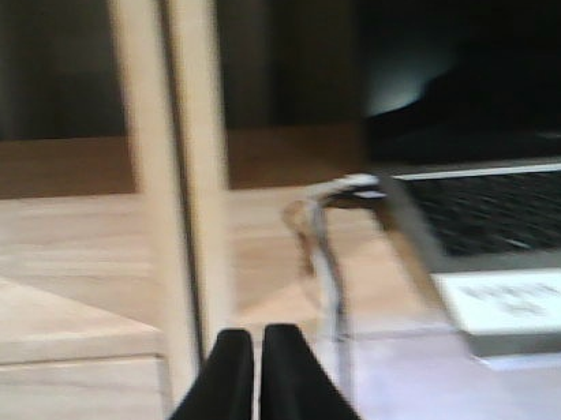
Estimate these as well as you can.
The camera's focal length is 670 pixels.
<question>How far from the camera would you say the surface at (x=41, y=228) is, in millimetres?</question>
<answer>Close to 487 millimetres.</answer>
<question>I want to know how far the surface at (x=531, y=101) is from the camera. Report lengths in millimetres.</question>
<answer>That's 557 millimetres.</answer>
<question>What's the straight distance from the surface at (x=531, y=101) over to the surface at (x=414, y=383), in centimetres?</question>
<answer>roughly 26 centimetres</answer>
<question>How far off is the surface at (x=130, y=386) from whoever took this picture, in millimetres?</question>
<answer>I'd estimate 398 millimetres.</answer>
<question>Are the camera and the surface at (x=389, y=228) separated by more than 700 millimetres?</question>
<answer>No.</answer>
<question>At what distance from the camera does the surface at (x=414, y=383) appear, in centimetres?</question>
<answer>Roughly 42 centimetres.</answer>
